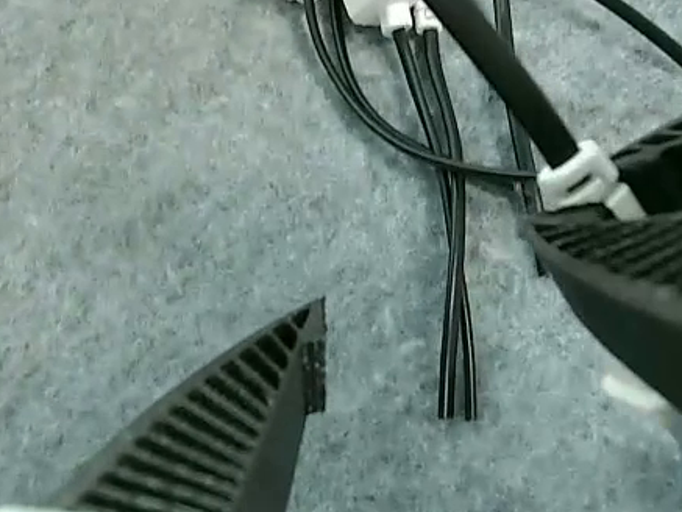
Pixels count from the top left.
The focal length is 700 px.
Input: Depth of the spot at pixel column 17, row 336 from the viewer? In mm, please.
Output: 250 millimeters
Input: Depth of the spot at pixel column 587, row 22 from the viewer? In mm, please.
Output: 229 millimeters
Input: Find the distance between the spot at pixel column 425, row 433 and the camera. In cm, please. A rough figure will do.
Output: 21 centimeters
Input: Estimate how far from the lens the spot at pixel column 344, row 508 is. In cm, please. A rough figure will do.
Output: 21 centimeters
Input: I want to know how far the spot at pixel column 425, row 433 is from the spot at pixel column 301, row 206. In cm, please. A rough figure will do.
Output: 8 centimeters
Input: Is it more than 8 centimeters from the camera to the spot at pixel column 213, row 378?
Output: Yes
